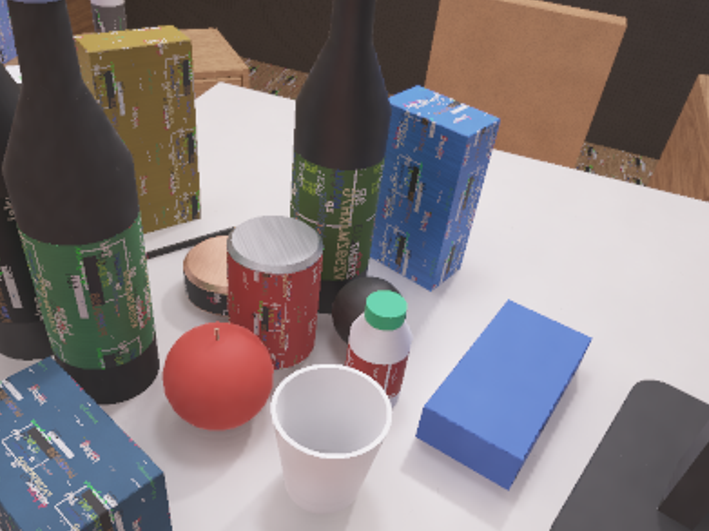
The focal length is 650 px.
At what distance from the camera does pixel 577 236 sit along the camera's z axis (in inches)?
29.56

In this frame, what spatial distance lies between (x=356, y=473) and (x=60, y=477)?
0.568 feet

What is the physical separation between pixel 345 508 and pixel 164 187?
1.223 ft

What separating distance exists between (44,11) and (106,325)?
0.655ft

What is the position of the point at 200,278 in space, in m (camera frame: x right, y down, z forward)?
(-0.135, 0.012, 0.564)

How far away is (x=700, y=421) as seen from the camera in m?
0.526

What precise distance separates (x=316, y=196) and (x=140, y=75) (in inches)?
7.77

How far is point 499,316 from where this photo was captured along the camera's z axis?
1.846 ft

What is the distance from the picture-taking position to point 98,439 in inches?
14.86

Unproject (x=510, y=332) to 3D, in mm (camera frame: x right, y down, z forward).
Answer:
(132, 57, 547)

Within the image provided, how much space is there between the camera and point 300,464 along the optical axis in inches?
15.38

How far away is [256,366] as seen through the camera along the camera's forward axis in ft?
1.480

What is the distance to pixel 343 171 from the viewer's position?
508mm

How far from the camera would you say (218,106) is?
36.34 inches

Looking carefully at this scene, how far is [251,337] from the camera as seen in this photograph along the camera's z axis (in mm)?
465

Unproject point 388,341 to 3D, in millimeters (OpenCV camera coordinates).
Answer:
(25, 56, 466)

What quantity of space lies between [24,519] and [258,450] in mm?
171
